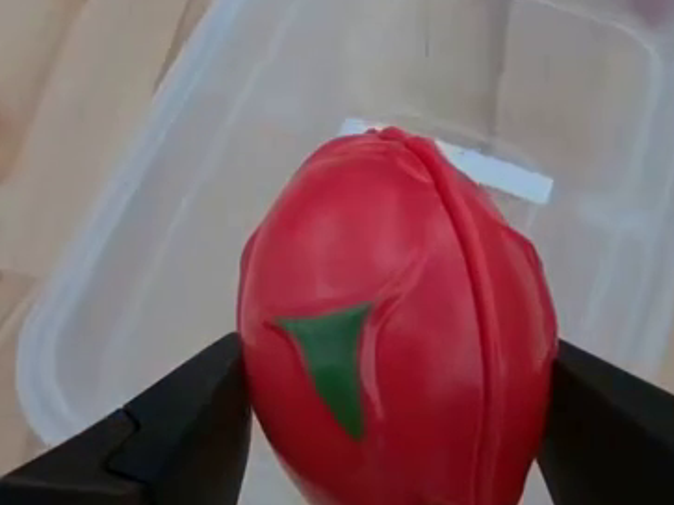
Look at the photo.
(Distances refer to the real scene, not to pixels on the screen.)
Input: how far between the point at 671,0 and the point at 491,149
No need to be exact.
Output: ~11 cm
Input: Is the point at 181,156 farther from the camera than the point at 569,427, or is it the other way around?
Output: The point at 181,156 sits farther back.
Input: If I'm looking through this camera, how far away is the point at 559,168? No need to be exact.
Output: Close to 23 cm.
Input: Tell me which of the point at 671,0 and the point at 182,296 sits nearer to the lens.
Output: The point at 182,296 is the nearer one.
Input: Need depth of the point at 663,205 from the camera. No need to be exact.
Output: About 22 cm.
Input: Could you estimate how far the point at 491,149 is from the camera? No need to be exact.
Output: Estimated at 23 cm.
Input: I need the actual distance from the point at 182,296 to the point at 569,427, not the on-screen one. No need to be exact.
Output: About 16 cm apart.
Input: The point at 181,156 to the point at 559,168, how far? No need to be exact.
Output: The distance is about 14 cm.
